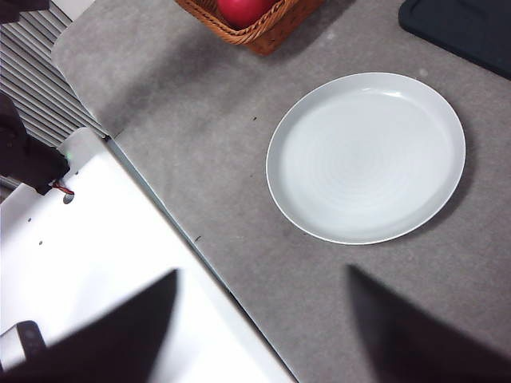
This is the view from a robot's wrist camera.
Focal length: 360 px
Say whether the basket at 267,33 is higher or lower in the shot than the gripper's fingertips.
higher
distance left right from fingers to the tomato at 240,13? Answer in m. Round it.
0.03 metres to the left
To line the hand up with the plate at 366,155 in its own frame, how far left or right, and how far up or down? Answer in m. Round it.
0.10 metres to the right, 0.03 metres down
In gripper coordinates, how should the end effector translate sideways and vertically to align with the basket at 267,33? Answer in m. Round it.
0.01 metres to the right, 0.09 metres up
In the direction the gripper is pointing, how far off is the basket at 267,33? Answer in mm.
363 millimetres
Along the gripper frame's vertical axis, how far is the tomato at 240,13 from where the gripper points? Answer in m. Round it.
0.11 metres up
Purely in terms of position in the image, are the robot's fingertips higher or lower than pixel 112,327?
higher
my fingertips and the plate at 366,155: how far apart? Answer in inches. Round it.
10 inches
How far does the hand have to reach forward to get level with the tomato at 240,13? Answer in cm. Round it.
39 centimetres
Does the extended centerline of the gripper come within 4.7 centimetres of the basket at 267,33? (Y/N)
N
